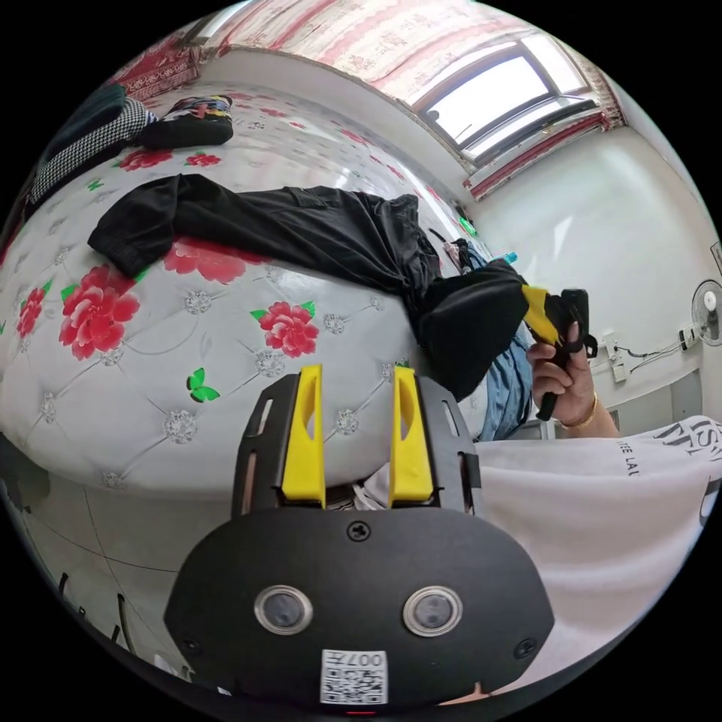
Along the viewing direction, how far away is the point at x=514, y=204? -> 110.6 centimetres
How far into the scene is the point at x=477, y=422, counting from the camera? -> 43.9 centimetres
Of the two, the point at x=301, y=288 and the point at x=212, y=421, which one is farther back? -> the point at x=301, y=288
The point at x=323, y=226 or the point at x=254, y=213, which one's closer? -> the point at x=254, y=213
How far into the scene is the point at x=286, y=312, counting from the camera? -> 23.9 centimetres
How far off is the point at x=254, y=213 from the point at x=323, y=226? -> 12.7 centimetres
